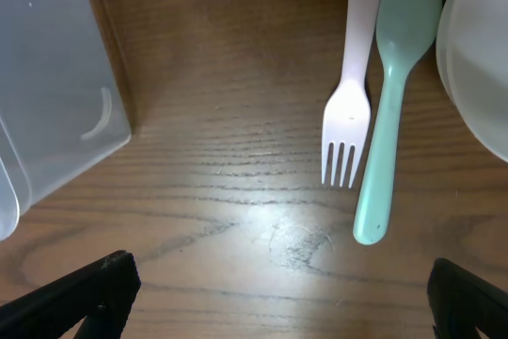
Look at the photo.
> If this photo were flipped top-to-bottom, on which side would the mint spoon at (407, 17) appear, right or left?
right
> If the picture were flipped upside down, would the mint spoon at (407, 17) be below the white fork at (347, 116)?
yes
